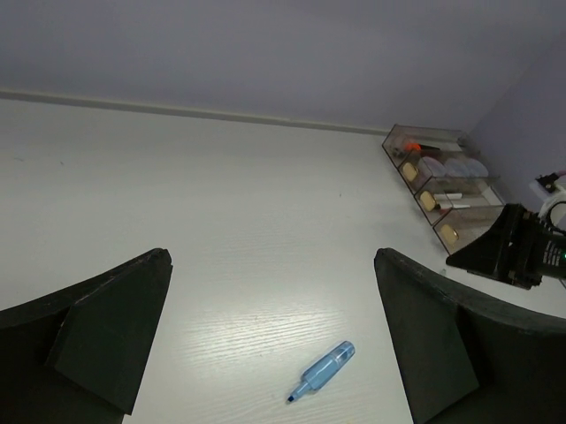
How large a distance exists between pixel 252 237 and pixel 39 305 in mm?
448

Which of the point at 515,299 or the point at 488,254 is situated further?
the point at 515,299

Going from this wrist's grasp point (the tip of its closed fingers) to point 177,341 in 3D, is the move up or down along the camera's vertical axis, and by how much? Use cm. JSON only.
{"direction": "down", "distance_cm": 13.1}

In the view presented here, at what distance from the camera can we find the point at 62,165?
1.643ft

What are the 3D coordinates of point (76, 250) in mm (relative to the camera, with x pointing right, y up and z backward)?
(-264, -42, -433)

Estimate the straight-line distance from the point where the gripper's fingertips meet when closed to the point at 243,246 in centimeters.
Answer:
37.4

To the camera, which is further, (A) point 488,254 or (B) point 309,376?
(A) point 488,254

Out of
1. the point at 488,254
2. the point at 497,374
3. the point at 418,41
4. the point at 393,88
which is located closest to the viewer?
the point at 497,374

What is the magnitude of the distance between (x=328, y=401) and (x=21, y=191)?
1.586 feet

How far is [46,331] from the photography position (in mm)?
75

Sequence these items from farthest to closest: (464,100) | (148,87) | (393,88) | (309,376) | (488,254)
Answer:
1. (464,100)
2. (393,88)
3. (148,87)
4. (488,254)
5. (309,376)

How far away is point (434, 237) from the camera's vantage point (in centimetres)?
67.4

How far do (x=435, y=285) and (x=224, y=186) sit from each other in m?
0.51

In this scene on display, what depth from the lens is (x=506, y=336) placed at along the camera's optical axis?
0.06 m

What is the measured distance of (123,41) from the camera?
56.6cm

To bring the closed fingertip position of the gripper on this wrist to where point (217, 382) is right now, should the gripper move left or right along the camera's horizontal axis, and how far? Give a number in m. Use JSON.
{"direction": "left", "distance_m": 0.073}

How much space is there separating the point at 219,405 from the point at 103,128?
0.46 meters

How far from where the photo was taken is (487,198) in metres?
0.82

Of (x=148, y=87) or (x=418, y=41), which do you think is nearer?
(x=148, y=87)

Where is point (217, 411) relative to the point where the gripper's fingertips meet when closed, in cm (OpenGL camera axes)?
(-6.9, -19.8, -22.8)

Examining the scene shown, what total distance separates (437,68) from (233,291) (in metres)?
0.67

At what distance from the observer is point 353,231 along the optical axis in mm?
610

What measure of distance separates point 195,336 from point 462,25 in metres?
0.76

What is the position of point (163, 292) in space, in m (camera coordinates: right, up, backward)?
(-0.051, -0.031, -0.143)

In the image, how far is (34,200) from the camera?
455 millimetres

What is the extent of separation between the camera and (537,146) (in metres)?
0.81

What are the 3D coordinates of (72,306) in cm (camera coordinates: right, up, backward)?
(-5.3, -2.2, -8.5)
